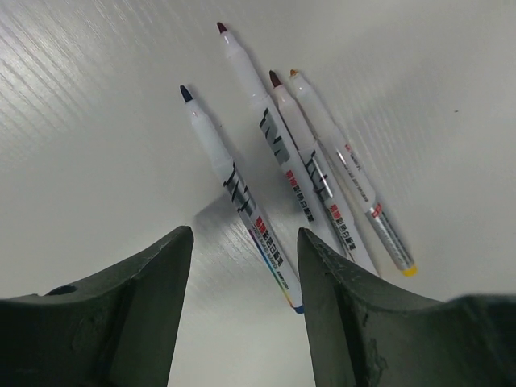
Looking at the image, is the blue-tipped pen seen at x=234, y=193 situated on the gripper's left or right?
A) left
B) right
A
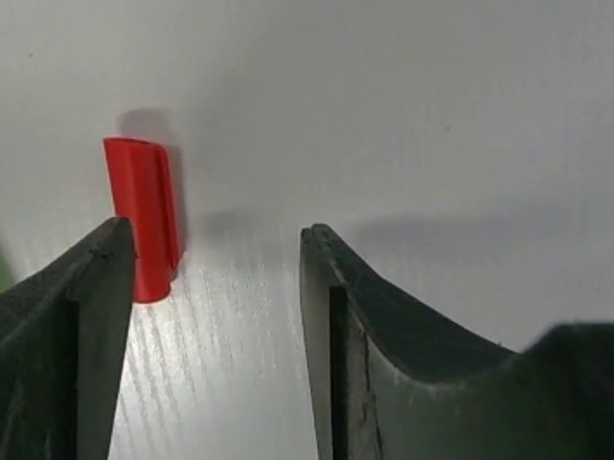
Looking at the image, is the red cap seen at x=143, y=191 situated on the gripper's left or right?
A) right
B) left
B
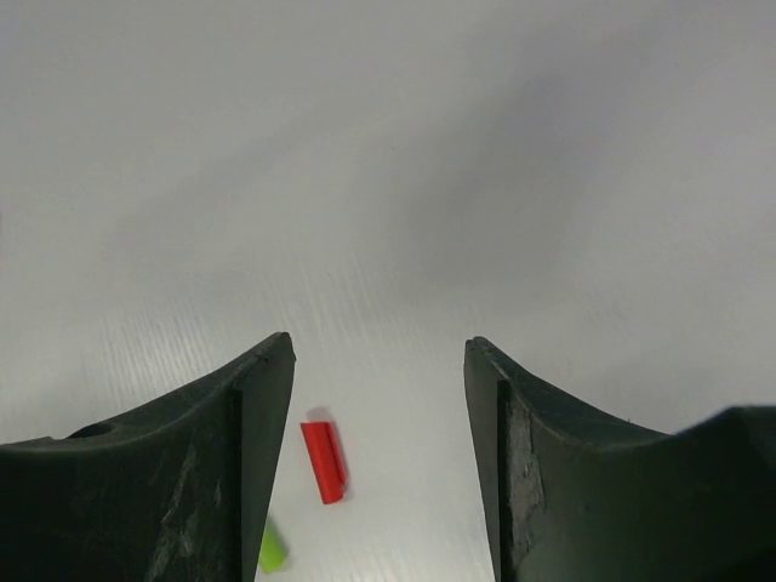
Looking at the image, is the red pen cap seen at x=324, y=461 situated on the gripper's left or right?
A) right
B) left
B
